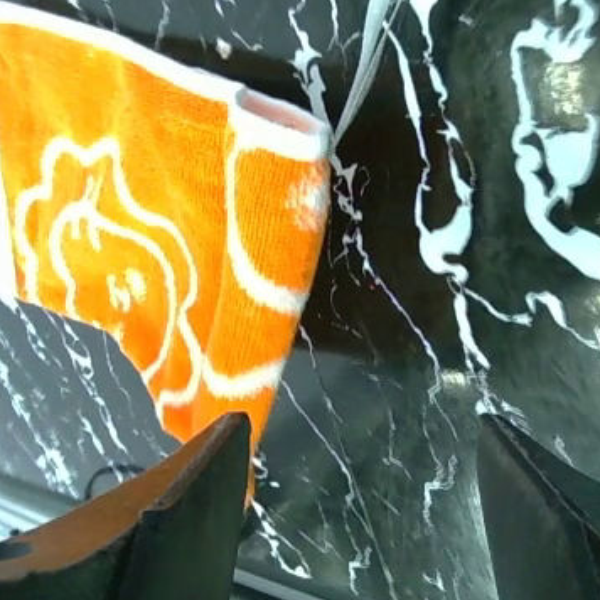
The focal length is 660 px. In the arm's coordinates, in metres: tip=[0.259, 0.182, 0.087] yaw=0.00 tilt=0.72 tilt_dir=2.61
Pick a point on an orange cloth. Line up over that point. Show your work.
Orange cloth: at (150, 194)
Going straight down, the gripper lands at: (512, 303)
Error right in the picture ≈ -0.141 m
Error up in the picture ≈ 0.014 m
Picture right, in the arm's axes = (cos(yaw), sin(yaw)) = (cos(0.00), sin(0.00)) = (1.000, 0.000)
Picture up, in the arm's axes = (-sin(yaw), cos(yaw)) = (0.000, 1.000)
Move = error right × picture right + error up × picture up = -0.141 × (1.000, 0.000) + 0.014 × (0.000, 1.000) = (-0.141, 0.014) m
Goal = tip + move = (0.259, 0.182) + (-0.141, 0.014) = (0.118, 0.196) m
Length of the move = √((-0.141)² + 0.014²) = 0.142 m
Lined up already (within 0.02 m)? 0.142 ≥ 0.02, so no
